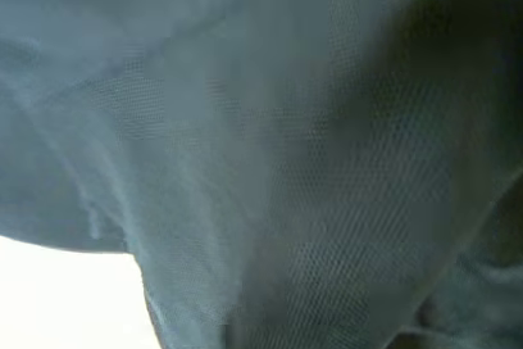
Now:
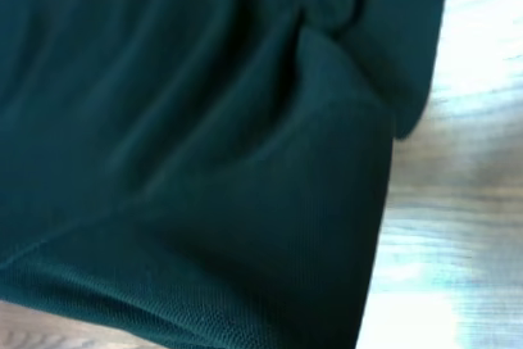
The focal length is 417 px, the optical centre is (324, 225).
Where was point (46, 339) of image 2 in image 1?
out of view
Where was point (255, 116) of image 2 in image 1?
out of view
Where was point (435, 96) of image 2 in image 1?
out of view
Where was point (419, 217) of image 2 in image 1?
out of view
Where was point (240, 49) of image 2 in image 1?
out of view
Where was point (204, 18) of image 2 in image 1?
out of view
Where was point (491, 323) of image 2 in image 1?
out of view
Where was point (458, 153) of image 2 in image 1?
out of view
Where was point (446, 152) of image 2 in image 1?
out of view
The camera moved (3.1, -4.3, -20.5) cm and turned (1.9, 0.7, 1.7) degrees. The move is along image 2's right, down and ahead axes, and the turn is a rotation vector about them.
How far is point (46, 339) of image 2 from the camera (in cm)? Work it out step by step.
In image 1: out of view, so can't triangulate
Estimated depth: about 51.0 cm
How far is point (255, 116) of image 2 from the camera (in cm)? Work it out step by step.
In image 1: out of view, so can't triangulate
Estimated depth: about 29.6 cm
